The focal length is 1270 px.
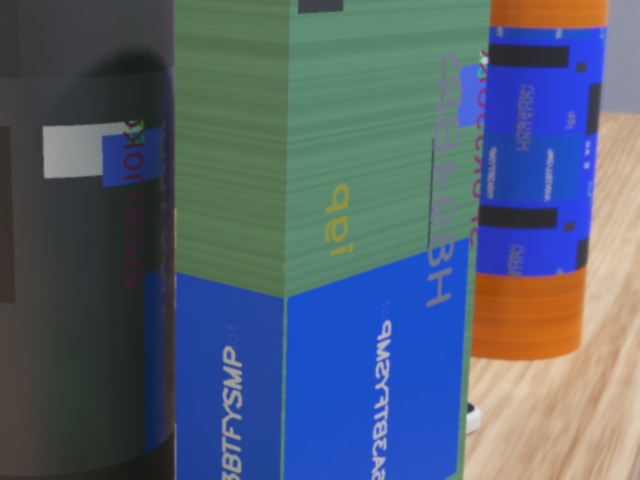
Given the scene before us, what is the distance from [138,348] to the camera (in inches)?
14.15

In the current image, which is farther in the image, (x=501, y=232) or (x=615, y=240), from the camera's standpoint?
(x=615, y=240)

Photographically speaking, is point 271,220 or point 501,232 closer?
point 271,220

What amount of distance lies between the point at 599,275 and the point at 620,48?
272.3 cm

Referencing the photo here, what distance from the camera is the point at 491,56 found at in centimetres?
55.1

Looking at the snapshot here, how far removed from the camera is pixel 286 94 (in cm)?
30.5

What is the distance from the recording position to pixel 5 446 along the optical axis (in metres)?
0.350

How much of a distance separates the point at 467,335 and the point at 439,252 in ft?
0.117

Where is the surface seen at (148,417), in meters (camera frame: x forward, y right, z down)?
(0.368, -0.050, 0.051)

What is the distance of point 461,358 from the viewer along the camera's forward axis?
15.54 inches

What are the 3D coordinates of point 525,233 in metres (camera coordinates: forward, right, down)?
(0.565, 0.091, -0.003)

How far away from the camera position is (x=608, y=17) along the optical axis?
3.314 meters

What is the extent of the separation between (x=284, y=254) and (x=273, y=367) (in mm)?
30

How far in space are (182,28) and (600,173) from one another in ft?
2.510

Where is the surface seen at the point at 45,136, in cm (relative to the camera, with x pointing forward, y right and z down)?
(33.1, -7.1, -2.7)

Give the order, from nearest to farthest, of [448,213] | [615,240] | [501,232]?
[448,213] → [501,232] → [615,240]

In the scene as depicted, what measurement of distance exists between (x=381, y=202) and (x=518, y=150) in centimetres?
22.5

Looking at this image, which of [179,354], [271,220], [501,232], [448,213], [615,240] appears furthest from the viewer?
[615,240]

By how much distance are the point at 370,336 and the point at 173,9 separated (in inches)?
4.23

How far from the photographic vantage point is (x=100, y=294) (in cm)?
34.7

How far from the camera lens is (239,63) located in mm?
312

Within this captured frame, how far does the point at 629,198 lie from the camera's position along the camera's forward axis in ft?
3.098

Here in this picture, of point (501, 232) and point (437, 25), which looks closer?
point (437, 25)
